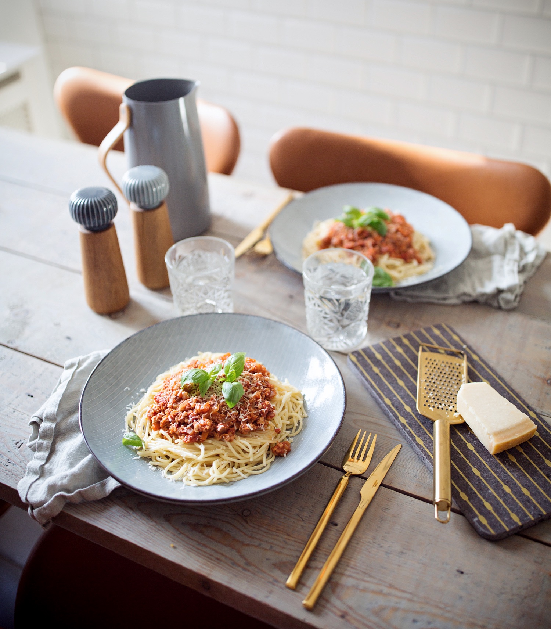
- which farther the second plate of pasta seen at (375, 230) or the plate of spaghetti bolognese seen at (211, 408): The second plate of pasta.
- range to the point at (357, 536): 32.2 in.
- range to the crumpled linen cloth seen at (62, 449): 35.2 in.
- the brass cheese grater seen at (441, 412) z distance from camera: 36.1 in.
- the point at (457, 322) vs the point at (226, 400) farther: The point at (457, 322).
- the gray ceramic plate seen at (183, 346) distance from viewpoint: 39.5 in.
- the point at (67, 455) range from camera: 34.7 in.
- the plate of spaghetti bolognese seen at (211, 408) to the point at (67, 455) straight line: 6.2 in.
